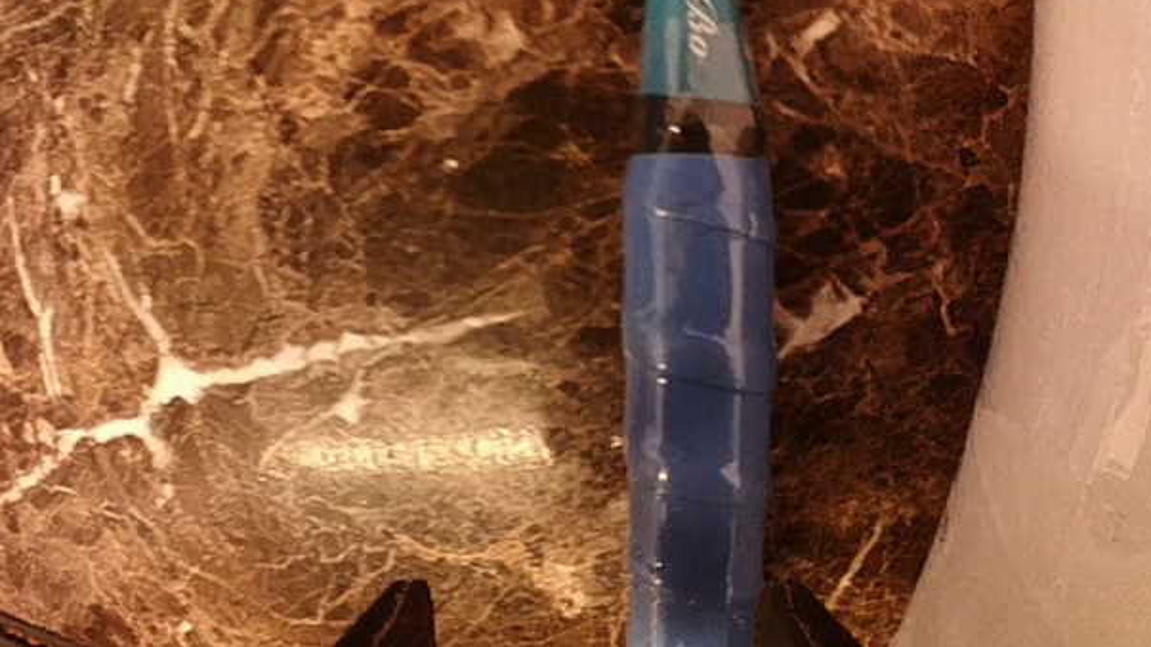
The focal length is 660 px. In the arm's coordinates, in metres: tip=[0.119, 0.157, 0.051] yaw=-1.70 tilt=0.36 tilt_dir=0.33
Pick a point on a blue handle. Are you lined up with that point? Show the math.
Blue handle: pixel (697, 210)
Spot straight below the gripper: (615, 548)
Gap right in the image ≈ 0.013 m
Gap up in the image ≈ 0.061 m
Image right, in the arm's axes = (cos(yaw), sin(yaw)) = (cos(-1.70), sin(-1.70)) = (-0.129, -0.992)
Image up, in the arm's axes = (-sin(yaw), cos(yaw)) = (0.992, -0.129)
Move = gap right × image right + gap up × image up = 0.013 × (-0.129, -0.992) + 0.061 × (0.992, -0.129) = (0.059, -0.021) m
Goal = tip + move = (0.119, 0.157) + (0.059, -0.021) = (0.178, 0.136) m
Distance to move = √(0.059² + (-0.021)²) = 0.063 m
Lined up (within 0.02 m)? 0.063 ≥ 0.02, so no
